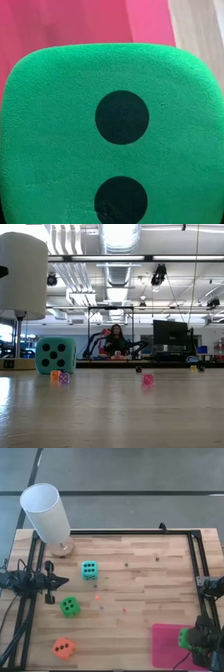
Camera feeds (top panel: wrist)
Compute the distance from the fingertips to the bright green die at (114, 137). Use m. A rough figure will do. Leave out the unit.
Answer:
0.05
